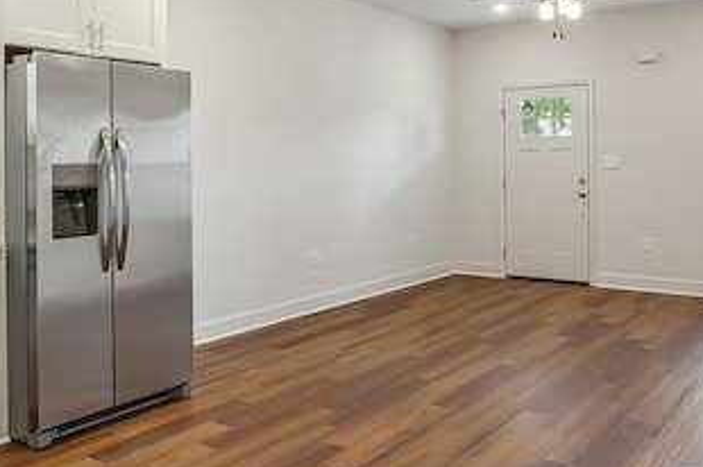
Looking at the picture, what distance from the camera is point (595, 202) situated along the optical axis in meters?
7.40

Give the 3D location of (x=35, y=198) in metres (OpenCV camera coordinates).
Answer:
(-1.48, -0.17, 3.43)

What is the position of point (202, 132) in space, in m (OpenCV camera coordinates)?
(-1.07, -0.74, 5.23)

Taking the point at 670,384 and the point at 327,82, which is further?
the point at 327,82

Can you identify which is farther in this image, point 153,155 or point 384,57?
point 384,57

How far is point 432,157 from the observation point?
7.94 meters

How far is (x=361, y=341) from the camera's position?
5.39 meters

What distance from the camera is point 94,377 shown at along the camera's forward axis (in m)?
3.75

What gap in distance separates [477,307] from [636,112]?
2.54m

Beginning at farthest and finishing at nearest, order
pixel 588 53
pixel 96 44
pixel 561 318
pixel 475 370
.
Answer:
pixel 588 53, pixel 561 318, pixel 475 370, pixel 96 44

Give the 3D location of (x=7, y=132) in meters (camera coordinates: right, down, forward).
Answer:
(-1.65, -0.49, 3.49)

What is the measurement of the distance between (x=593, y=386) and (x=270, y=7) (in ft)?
12.0

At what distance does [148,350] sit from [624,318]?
3894 millimetres

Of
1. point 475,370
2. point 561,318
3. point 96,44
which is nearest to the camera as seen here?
point 96,44

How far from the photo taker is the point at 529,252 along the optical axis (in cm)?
788

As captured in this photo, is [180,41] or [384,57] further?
[384,57]

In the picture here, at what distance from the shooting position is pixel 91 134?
361 centimetres

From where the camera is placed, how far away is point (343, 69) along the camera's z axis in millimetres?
6559

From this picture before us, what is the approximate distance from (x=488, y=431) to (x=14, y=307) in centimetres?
236

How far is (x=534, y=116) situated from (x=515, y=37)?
0.88 meters

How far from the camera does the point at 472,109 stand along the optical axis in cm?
810

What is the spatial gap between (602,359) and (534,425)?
1339 millimetres

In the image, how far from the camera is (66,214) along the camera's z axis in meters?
3.60
